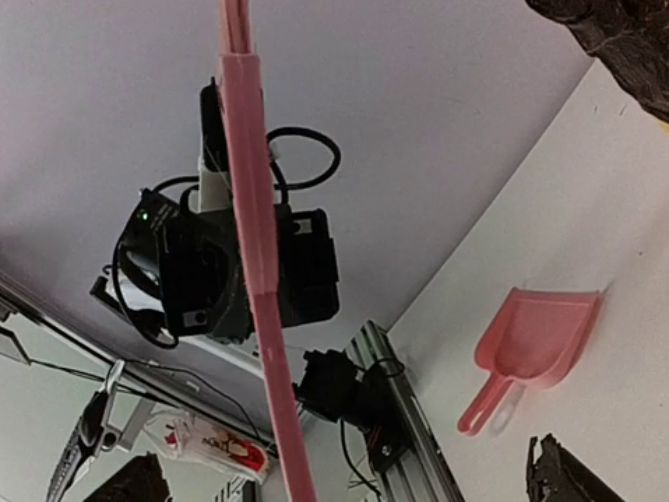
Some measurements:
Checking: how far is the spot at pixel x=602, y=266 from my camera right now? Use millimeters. 491 millimeters.
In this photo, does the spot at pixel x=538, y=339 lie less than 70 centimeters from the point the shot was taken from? Yes.
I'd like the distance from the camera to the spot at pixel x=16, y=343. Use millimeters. 625 millimeters.
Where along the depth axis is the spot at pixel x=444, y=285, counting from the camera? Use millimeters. 761 millimeters.
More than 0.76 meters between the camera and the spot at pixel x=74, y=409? Yes.
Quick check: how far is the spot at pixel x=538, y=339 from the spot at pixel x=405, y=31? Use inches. 19.4 inches.
